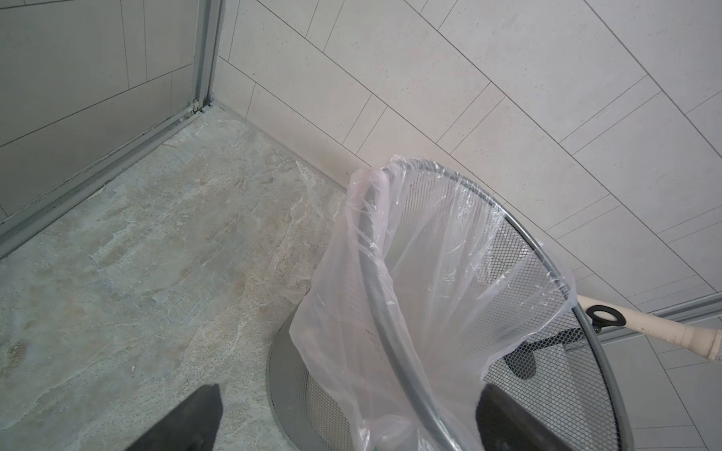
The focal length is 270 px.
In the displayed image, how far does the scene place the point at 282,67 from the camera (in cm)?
55.1

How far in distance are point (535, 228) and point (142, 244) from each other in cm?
76.1

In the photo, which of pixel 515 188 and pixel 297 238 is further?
pixel 515 188

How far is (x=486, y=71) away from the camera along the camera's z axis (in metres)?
0.488

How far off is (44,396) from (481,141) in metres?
0.700

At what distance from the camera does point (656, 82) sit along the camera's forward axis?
0.450 metres

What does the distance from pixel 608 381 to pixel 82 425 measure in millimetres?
477

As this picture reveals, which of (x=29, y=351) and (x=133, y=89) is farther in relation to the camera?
(x=133, y=89)

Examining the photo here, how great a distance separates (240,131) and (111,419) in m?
0.470

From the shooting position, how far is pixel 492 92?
0.504 meters

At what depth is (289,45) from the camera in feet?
1.730

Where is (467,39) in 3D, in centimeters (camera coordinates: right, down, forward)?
(17.3, -28.4, 46.7)

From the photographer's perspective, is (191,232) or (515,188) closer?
(191,232)

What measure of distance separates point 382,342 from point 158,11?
0.509 metres

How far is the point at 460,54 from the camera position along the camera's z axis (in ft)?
1.574

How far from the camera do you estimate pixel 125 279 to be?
313 mm

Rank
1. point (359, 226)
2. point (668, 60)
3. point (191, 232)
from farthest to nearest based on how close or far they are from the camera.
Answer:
point (668, 60), point (191, 232), point (359, 226)

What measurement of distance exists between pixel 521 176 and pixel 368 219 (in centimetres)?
53.3

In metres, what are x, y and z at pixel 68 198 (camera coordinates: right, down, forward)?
(-0.387, -0.033, 0.339)

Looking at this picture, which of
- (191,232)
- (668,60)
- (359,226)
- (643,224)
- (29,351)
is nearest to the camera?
(359,226)

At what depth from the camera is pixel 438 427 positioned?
0.398 ft

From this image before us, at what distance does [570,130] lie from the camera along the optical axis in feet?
1.691

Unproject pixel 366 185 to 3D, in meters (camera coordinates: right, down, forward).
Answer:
(0.003, -0.026, 0.196)
